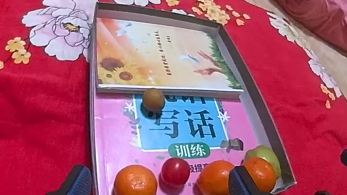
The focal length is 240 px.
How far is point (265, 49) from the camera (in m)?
0.437
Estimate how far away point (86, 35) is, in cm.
32.8
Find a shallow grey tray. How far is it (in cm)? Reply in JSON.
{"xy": [254, 98], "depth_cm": 32.8}
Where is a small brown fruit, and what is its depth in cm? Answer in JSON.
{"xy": [152, 99], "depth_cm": 26.5}
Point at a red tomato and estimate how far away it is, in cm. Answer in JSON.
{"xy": [175, 170], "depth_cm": 21.8}
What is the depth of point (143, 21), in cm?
36.5
